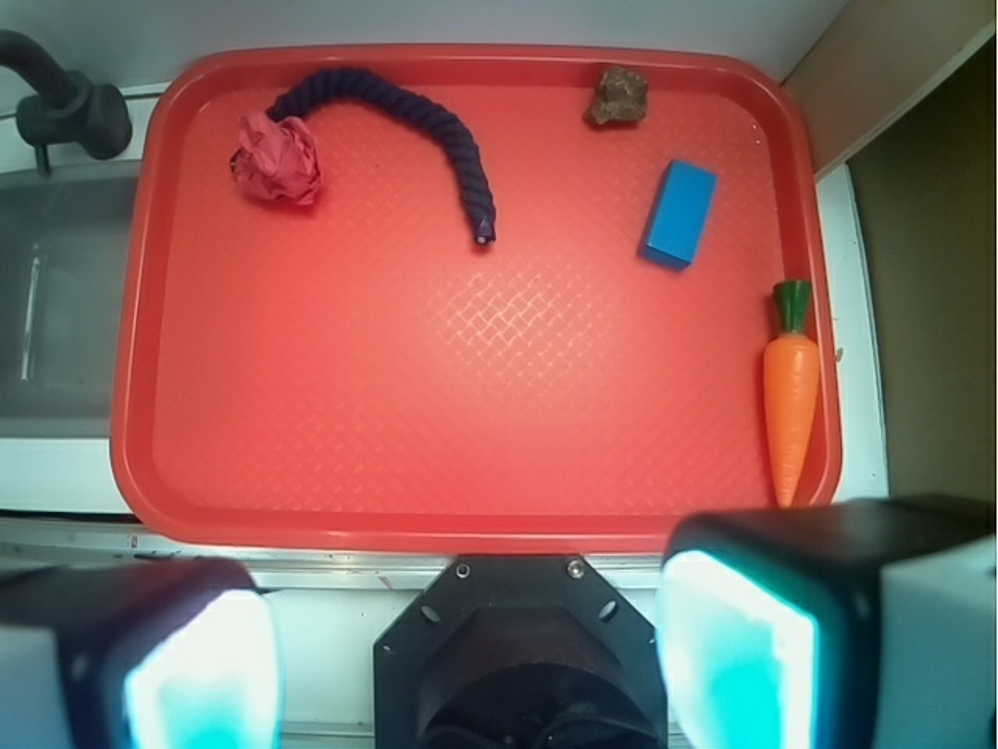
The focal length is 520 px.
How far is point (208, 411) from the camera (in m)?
0.308
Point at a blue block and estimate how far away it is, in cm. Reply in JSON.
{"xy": [680, 212], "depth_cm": 31.0}
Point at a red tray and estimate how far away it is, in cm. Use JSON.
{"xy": [468, 390], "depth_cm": 31.0}
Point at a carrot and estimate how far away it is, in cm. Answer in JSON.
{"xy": [791, 390], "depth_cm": 29.3}
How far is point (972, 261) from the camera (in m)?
0.245
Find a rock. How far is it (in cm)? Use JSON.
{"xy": [619, 95], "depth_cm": 31.4}
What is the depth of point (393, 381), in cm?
31.0
